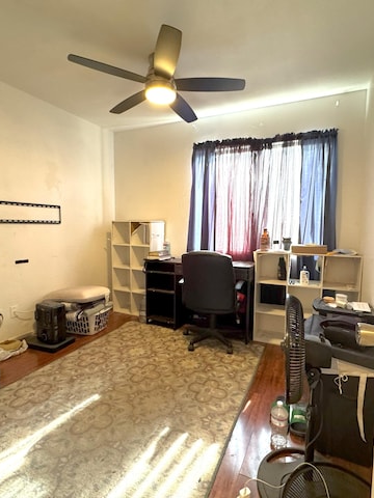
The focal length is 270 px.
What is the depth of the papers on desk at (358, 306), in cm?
204.7
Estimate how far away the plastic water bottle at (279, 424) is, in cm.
173.4
